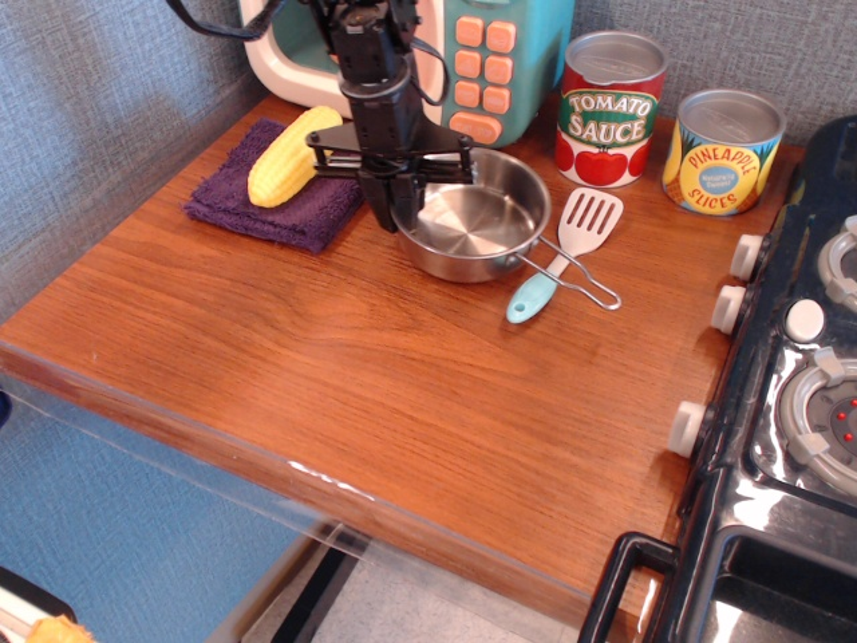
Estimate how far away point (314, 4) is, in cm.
40.8
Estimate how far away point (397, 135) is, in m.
0.464
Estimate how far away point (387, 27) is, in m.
0.420
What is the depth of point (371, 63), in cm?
42.9
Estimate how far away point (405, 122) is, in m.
0.463
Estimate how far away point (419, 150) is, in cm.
47.2
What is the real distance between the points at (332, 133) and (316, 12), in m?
0.092
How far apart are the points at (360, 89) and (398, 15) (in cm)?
4.7
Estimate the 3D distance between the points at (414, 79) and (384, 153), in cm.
4.6
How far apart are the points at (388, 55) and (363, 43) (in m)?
0.015
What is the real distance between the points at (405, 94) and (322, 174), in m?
0.082
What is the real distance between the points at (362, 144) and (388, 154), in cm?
1.7
